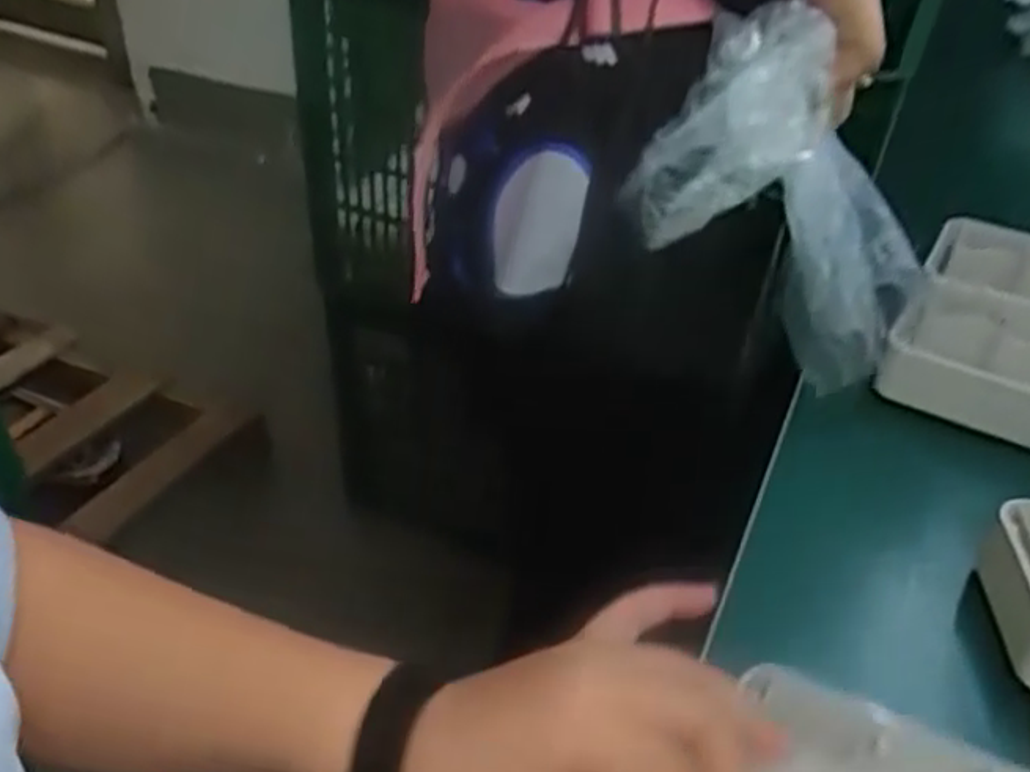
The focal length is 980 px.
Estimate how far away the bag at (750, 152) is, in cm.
59.7
